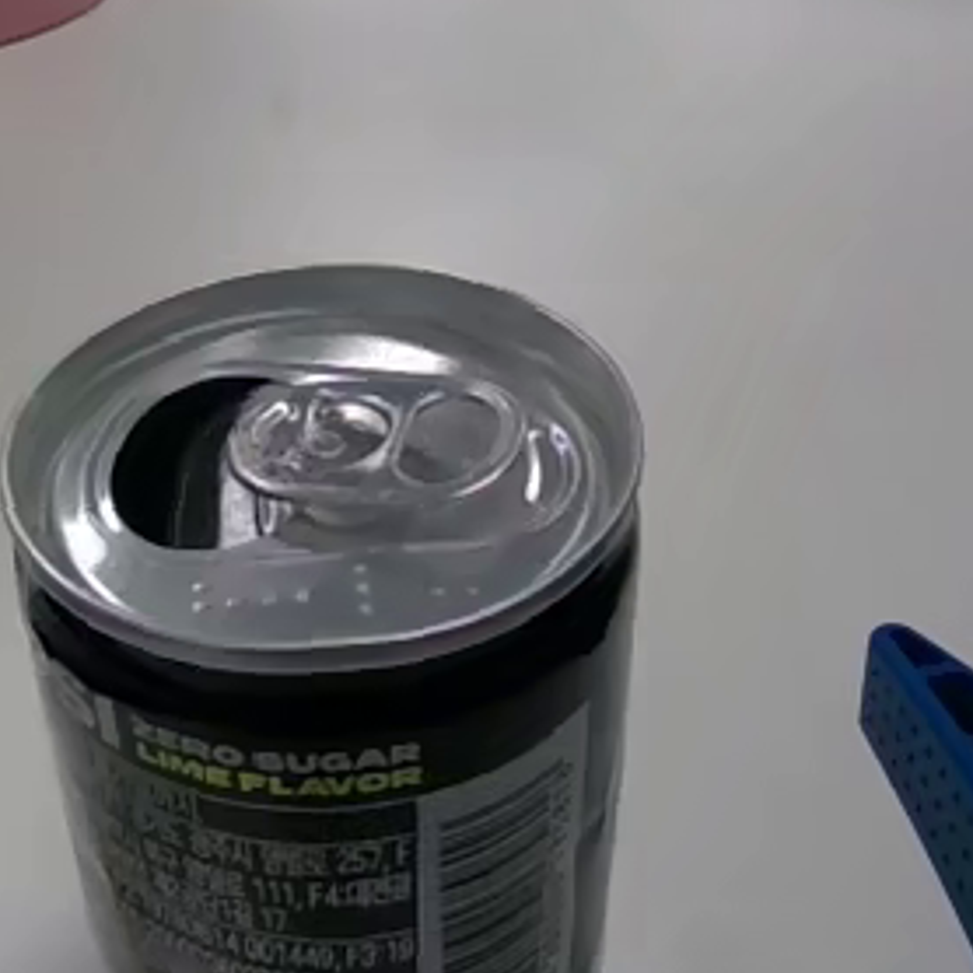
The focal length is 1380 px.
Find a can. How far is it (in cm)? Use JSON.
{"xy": [334, 659], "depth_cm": 9.4}
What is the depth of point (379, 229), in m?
0.360
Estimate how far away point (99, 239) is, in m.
0.360
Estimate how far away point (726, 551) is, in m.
0.249
